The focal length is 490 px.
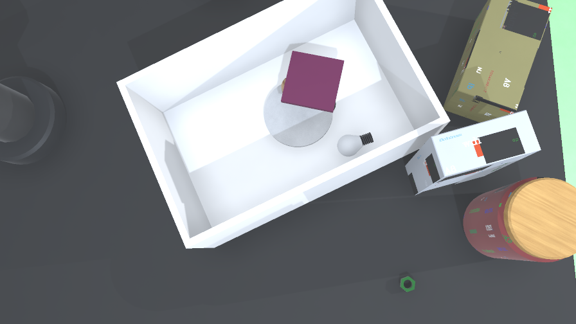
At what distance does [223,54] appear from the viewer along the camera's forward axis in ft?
1.878

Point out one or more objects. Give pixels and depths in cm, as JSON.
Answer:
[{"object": "box", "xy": [471, 152], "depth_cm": 43.7}, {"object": "jar", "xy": [524, 221], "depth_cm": 43.9}, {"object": "nut", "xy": [411, 287], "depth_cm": 57.8}]

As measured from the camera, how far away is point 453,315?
57.6cm

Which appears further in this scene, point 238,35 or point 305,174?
point 305,174

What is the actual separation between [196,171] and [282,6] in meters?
0.237

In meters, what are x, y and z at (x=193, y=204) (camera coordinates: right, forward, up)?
(-0.113, 0.585, -0.051)

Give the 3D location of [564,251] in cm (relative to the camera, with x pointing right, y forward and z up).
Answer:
(24.5, 43.2, -8.0)

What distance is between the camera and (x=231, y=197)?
2.043ft

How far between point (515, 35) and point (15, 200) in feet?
2.166

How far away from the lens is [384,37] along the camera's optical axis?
0.554m

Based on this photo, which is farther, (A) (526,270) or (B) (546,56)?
(B) (546,56)

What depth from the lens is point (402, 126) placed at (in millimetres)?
617

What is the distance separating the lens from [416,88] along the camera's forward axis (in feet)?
1.731

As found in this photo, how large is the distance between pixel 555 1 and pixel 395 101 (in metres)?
0.913

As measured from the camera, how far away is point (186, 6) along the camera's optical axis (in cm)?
67.7

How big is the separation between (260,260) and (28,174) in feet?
1.106

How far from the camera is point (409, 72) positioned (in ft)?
1.719

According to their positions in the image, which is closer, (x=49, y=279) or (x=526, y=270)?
(x=526, y=270)
